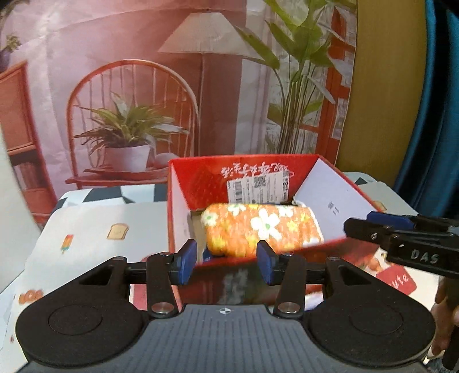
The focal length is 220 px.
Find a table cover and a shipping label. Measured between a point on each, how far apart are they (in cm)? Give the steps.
Table cover: pixel (85, 223), depth ≈ 39.2 cm
Shipping label: pixel (260, 189), depth ≈ 43.2 cm
Gap across the image ≈ 38.0 cm
Depth gap = 43.2 - 39.2 = 4.0 cm
Distance = √(gap across the image² + depth gap²) = √(38.0² + 4.0²) = 38.2 cm
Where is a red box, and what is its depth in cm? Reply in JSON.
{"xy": [198, 174], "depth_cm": 38.7}
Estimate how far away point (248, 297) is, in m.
0.237
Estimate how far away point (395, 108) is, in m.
0.542
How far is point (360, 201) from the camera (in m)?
0.307
